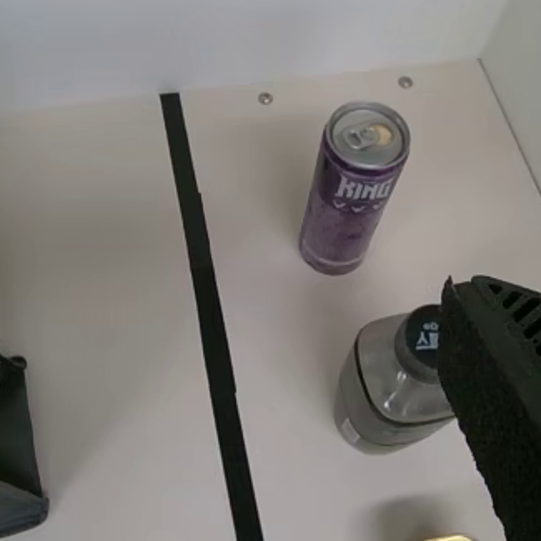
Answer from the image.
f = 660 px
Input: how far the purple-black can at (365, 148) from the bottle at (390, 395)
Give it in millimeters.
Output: 153
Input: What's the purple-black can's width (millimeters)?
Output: 50
